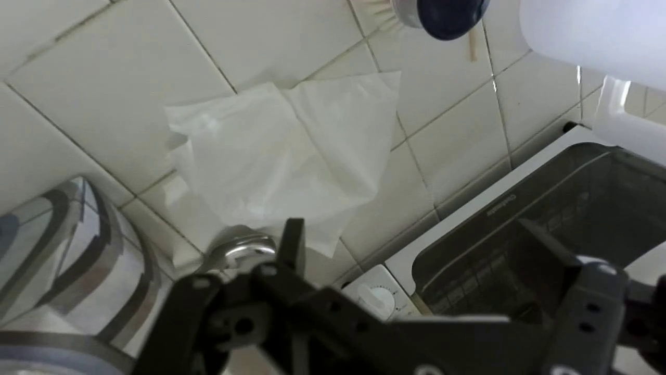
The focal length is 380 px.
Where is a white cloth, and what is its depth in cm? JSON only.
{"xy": [281, 157], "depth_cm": 32.7}
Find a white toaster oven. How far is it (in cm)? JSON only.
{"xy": [489, 235], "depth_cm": 39.9}
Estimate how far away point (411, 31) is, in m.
0.324
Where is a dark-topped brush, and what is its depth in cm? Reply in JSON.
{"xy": [452, 16], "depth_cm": 24.9}
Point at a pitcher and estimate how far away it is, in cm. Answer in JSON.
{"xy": [598, 36], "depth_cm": 29.9}
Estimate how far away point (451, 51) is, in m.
0.351
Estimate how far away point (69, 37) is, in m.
0.238
